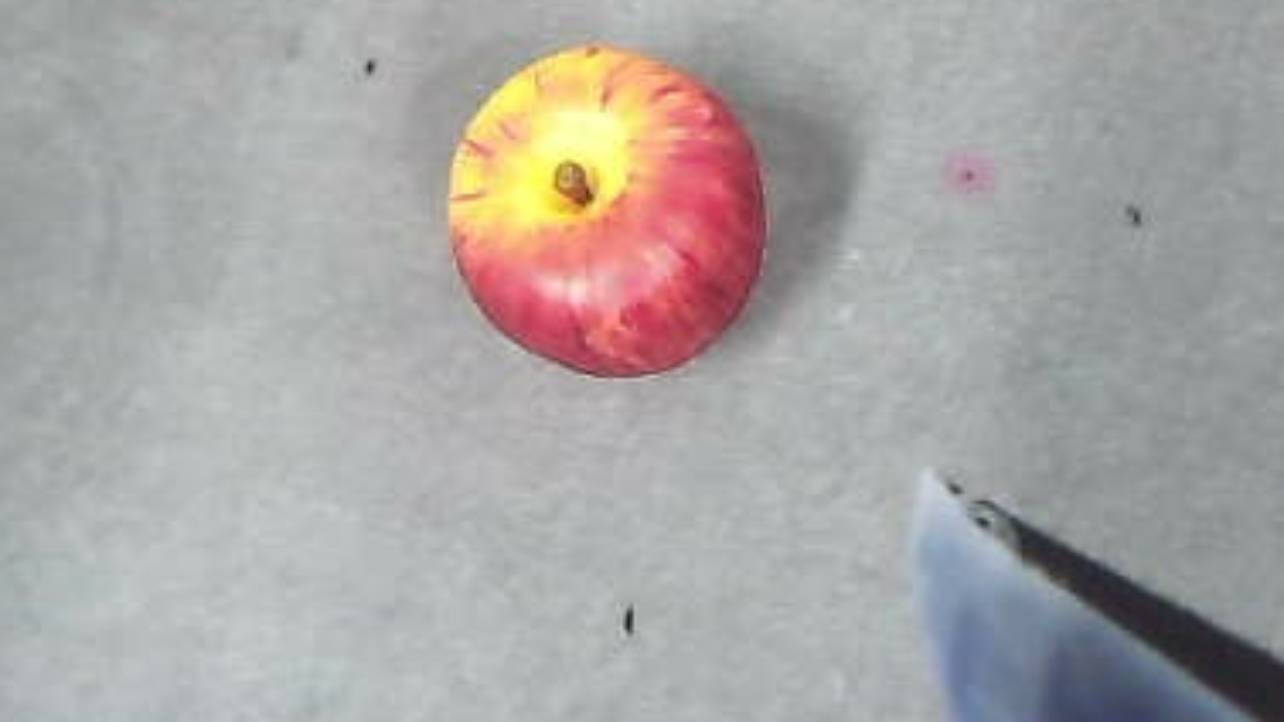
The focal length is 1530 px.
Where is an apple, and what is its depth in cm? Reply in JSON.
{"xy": [604, 178], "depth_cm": 33.2}
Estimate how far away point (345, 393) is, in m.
0.391
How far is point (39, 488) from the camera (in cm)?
40.3
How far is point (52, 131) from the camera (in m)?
0.443
